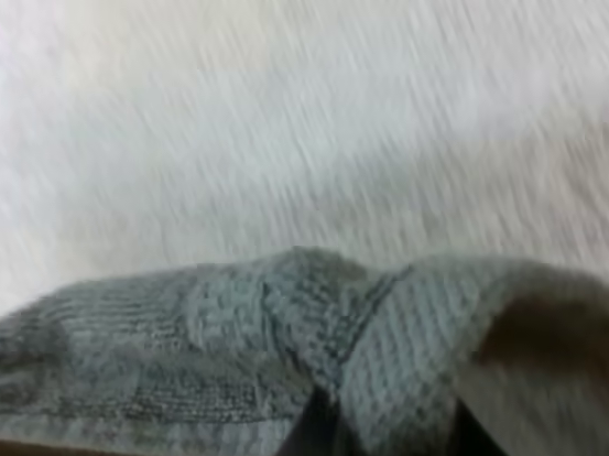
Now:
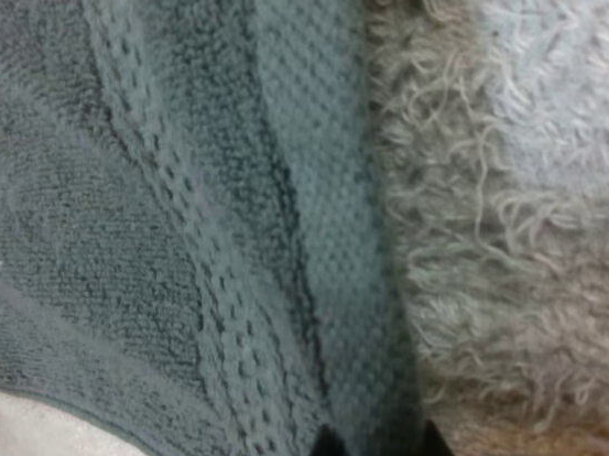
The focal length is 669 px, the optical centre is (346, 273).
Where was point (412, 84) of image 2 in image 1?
out of view
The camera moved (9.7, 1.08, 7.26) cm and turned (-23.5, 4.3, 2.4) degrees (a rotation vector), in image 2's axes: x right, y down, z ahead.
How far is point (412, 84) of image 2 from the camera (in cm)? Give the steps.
In image 1: out of view, so can't triangulate
Estimated depth: about 10.4 cm
